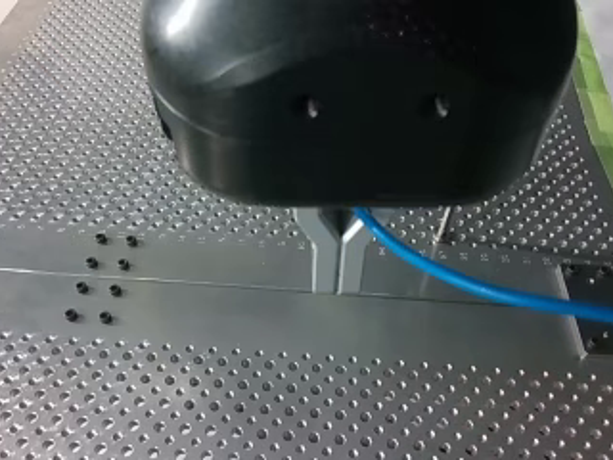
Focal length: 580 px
Of the two, the surface at [418, 232] and the surface at [253, 380], which is closest to the camera?
surface at [253, 380]
How far does the surface at [604, 409] lie from the point of view of this shot in centimeters? Just the number.
47.0
How far apart, point to point, are the surface at [253, 380] and the surface at [374, 301] in centimeters? Just the number.
13.4
Relative to the camera, is the surface at [56, 22] nearer than the surface at [269, 363]? True or false?
false
From where the camera stands, is the surface at [374, 301] or the surface at [219, 399] closer?
surface at [219, 399]
How long would a straight line from the surface at [219, 399] to the surface at [604, 409] be in centimeters? Just the number.
30.9
I need the actual distance from the surface at [56, 22] to the surface at [269, 363], not the on-screen one. Give it in centimeters. Just the number.
63.4
